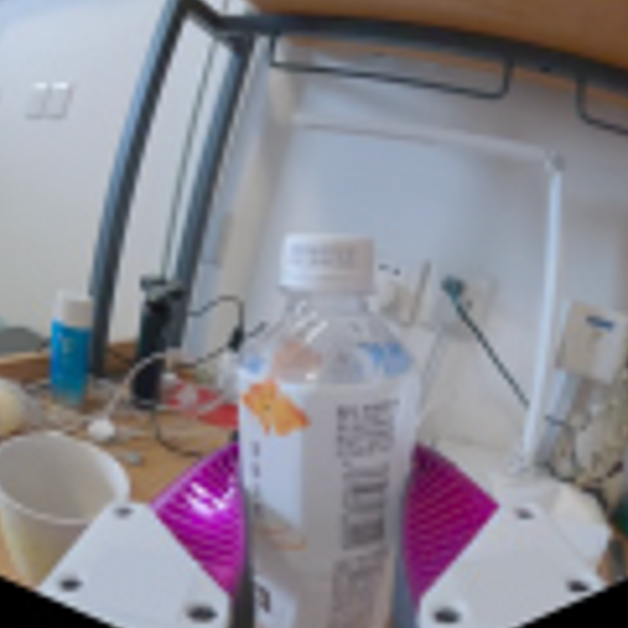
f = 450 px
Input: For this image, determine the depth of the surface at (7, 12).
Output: The depth is 37.0 inches.
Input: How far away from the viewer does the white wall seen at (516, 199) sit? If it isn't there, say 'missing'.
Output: Approximately 20.8 inches.
